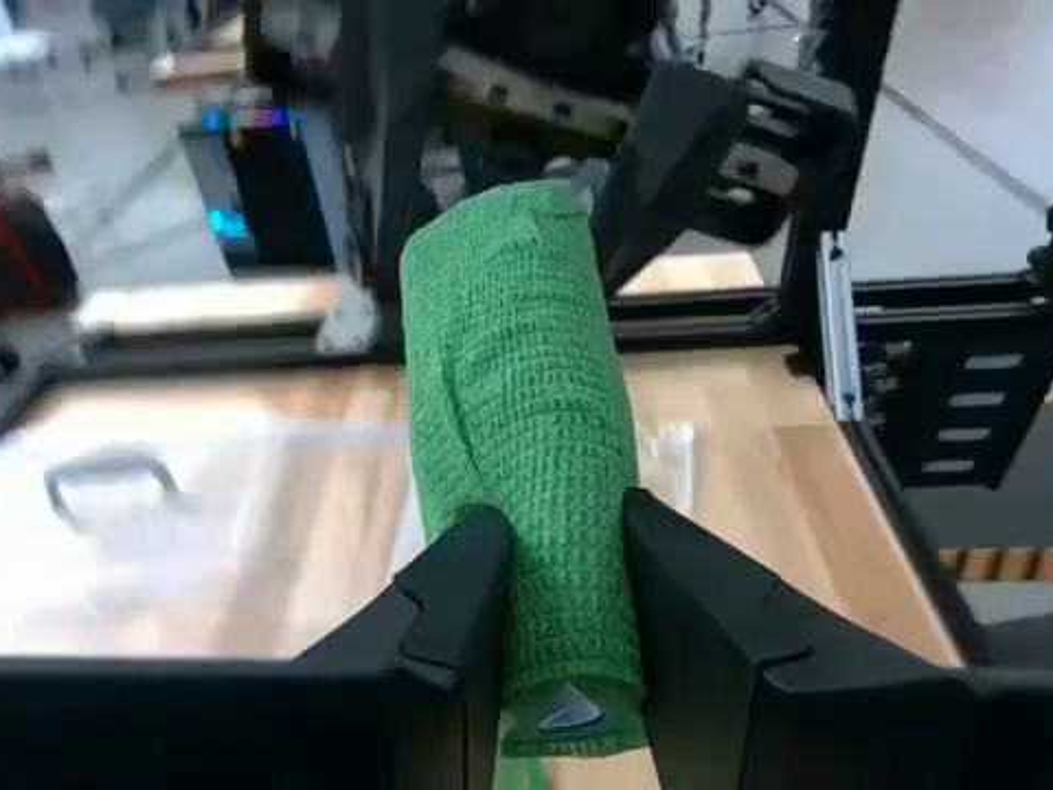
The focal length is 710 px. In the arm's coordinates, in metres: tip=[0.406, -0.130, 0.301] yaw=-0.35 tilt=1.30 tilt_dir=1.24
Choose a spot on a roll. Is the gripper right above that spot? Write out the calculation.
Roll: at (516, 374)
Where the gripper would land: (552, 524)
Offset right in the image ~ -0.004 m
Offset up in the image ~ 0.019 m
Image right, in the arm's axes = (cos(yaw), sin(yaw)) = (cos(-0.35), sin(-0.35)) = (0.939, -0.343)
Image up, in the arm's axes = (-sin(yaw), cos(yaw)) = (0.343, 0.939)
Move = offset right * image right + offset up * image up = -0.004 * (0.939, -0.343) + 0.019 * (0.343, 0.939) = (0.003, 0.019) m
Target = tip + move = (0.406, -0.130) + (0.003, 0.019) = (0.409, -0.111) m
Distance to move = sqrt(0.003**2 + 0.019**2) = 0.019 m
Lined up (within 0.02 m)? 0.019 < 0.02, so yes
